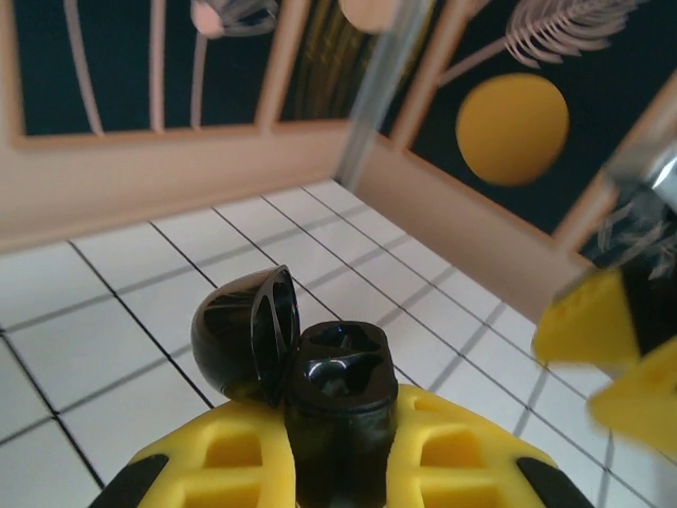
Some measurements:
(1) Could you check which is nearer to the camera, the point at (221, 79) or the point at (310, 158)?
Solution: point at (221, 79)
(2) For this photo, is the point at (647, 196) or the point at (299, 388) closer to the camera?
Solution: point at (299, 388)
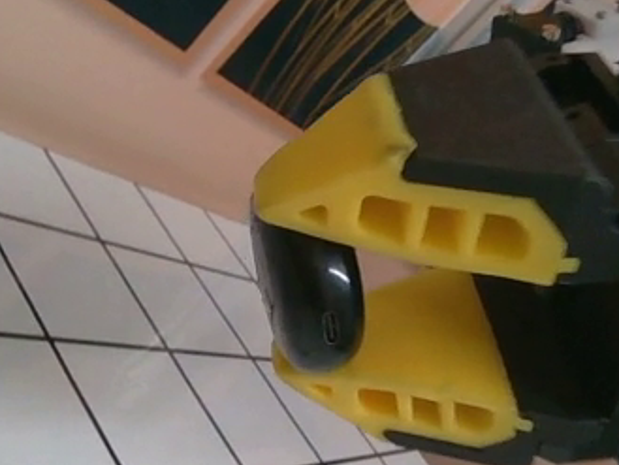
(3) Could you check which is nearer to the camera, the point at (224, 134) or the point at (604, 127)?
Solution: point at (604, 127)
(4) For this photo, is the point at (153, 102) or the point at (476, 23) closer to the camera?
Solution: point at (153, 102)
